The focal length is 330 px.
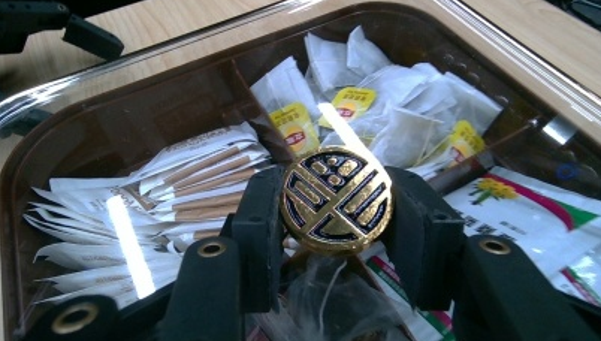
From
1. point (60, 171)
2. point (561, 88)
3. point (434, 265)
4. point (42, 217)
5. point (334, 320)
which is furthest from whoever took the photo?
point (561, 88)

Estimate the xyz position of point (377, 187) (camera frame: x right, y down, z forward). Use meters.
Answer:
(0.021, 0.005, 0.090)

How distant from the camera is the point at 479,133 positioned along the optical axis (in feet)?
0.641

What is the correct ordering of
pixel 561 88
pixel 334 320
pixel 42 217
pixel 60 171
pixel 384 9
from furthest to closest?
pixel 561 88 → pixel 384 9 → pixel 60 171 → pixel 42 217 → pixel 334 320

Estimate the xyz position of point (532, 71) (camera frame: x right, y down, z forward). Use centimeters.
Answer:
(19.7, -8.4, 27.0)

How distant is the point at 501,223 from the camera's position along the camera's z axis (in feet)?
0.494

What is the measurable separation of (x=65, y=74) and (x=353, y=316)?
30.7 centimetres

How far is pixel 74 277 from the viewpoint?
0.445 feet

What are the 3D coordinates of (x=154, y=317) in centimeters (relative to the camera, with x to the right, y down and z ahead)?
(-2.8, 2.8, 6.3)

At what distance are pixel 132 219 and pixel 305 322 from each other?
95 millimetres

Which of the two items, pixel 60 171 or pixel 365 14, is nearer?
pixel 60 171

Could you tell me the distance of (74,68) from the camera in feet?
0.933

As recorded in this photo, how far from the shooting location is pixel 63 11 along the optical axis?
0.249 meters

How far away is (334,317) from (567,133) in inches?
5.74

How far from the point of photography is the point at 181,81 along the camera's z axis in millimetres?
189

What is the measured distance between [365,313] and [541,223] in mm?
93

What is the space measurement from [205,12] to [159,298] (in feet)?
1.059

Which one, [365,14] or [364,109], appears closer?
[364,109]

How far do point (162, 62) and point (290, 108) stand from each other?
15.7cm

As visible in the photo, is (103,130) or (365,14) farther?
(365,14)

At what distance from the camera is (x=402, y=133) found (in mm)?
175

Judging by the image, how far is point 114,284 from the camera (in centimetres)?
13.3

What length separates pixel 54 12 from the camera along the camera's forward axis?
24.3cm
